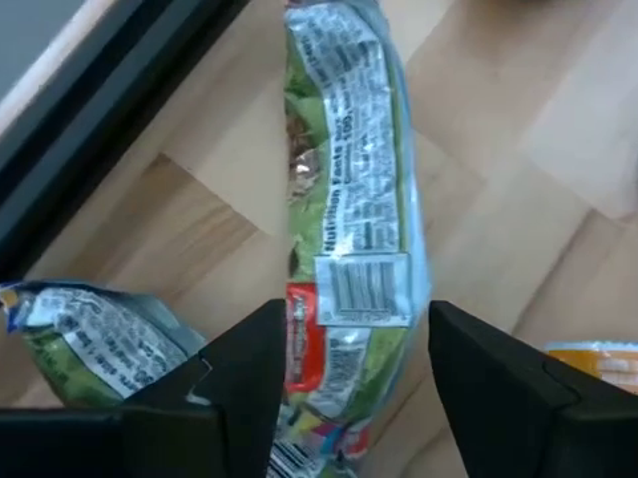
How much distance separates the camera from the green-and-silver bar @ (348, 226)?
about 10.9 centimetres
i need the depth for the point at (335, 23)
about 10.9 centimetres
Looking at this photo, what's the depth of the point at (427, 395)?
about 12.9 centimetres
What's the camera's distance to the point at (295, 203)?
about 12.5 centimetres
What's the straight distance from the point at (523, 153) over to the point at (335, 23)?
about 7.2 centimetres
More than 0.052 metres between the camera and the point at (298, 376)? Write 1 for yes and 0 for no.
1
